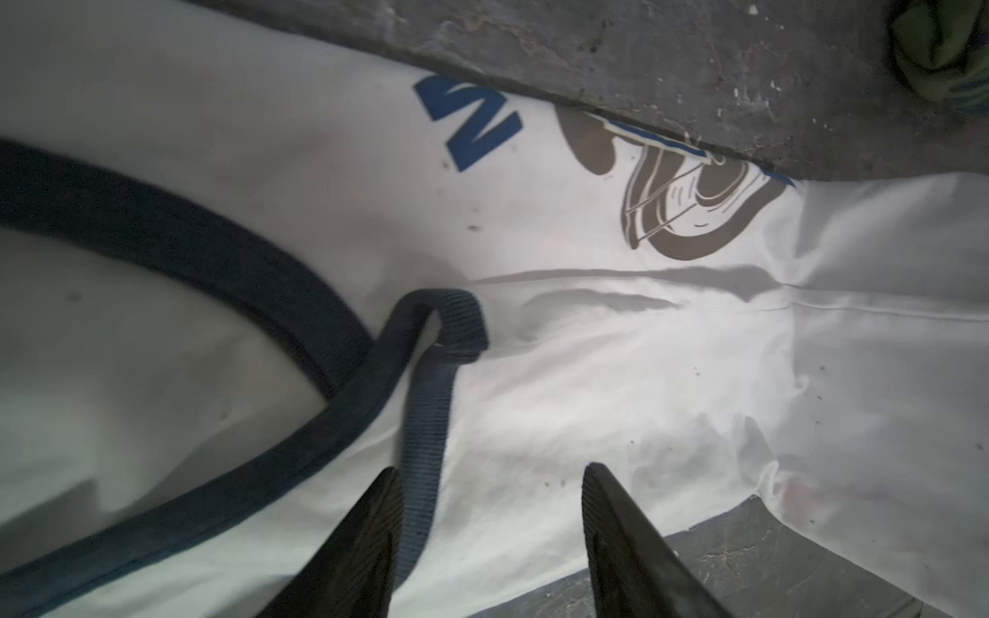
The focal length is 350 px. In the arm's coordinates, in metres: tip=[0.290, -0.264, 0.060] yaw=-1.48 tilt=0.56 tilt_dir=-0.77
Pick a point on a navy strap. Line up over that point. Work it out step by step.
Navy strap: at (428, 428)
Going straight down, the gripper lands at: (452, 435)
Offset right in the image: about -0.009 m
Offset up in the image: about 0.006 m
Image right, in the arm's axes = (cos(yaw), sin(yaw)) = (cos(-1.48), sin(-1.48)) = (0.091, -0.996)
Image up, in the arm's axes = (-sin(yaw), cos(yaw)) = (0.996, 0.091)
Move = offset right * image right + offset up * image up = -0.009 * (0.091, -0.996) + 0.006 * (0.996, 0.091) = (0.005, 0.010) m
New position = tip + move = (0.290, -0.264) + (0.005, 0.010) = (0.295, -0.254) m
Distance to move = sqrt(0.005^2 + 0.010^2) = 0.011 m
Already lined up (within 0.02 m)? 0.011 < 0.02, so yes
